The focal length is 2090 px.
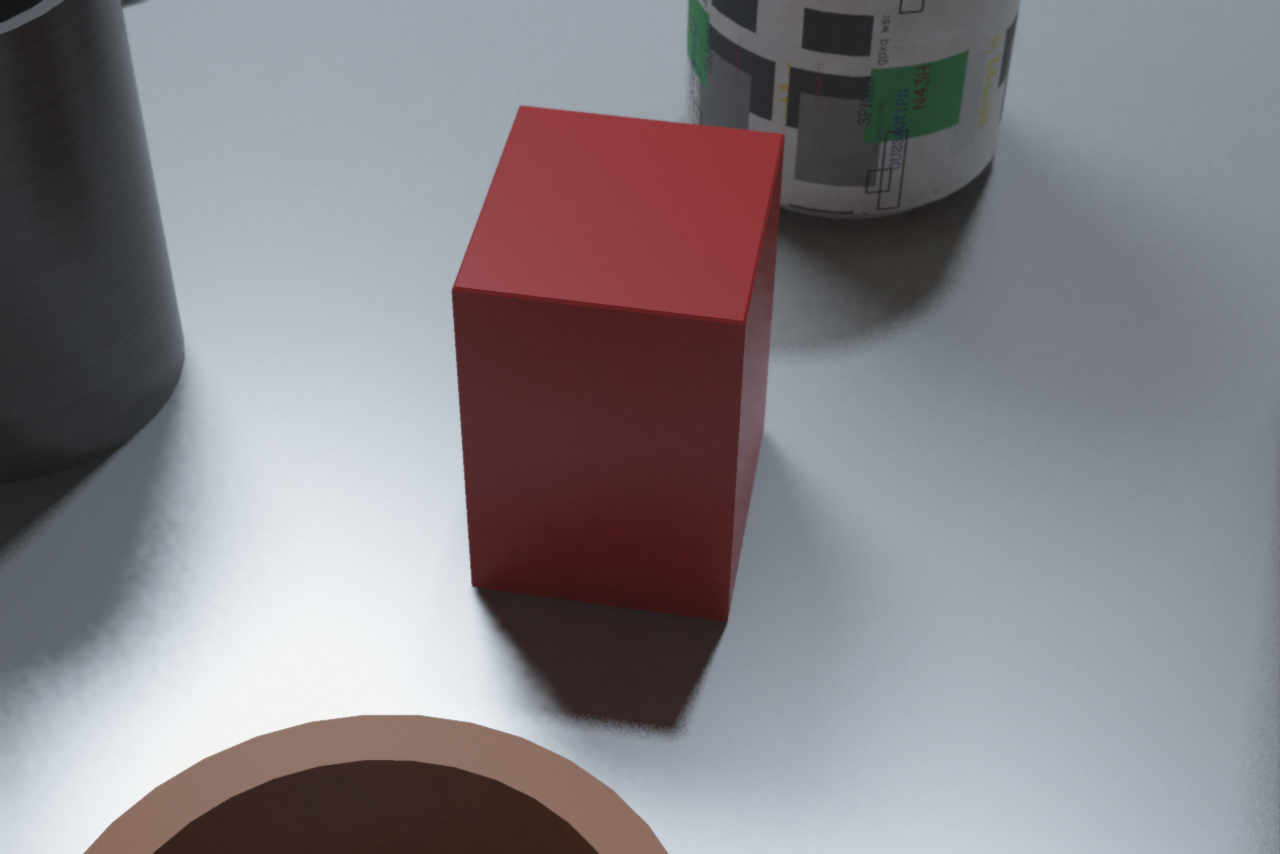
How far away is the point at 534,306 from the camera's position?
34.1cm

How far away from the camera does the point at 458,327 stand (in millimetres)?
347

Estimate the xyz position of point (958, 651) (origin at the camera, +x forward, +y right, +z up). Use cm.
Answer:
(38.2, 5.8, -4.1)

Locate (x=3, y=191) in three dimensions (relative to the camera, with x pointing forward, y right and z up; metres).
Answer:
(0.367, -0.112, 0.041)

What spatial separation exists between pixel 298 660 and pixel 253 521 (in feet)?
0.122

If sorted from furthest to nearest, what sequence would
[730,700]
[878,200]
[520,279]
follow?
1. [878,200]
2. [730,700]
3. [520,279]

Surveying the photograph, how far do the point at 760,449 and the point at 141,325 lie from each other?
0.410ft

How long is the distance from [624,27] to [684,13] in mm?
17

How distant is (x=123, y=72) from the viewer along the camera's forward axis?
0.383m

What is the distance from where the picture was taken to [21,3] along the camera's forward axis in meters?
0.410

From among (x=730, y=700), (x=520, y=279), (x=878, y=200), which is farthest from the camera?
(x=878, y=200)

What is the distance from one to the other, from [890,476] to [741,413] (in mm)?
72

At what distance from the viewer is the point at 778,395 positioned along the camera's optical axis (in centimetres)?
43.2

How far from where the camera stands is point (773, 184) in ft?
1.191

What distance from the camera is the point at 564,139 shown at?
0.371 m

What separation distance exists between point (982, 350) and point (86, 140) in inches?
7.41

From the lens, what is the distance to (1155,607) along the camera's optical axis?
39.1 centimetres

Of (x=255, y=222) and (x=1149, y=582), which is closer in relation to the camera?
(x=1149, y=582)

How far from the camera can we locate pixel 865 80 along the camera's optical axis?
0.442 metres

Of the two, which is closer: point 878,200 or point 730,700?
point 730,700

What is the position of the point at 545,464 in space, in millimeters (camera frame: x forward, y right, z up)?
(366, -17, -7)
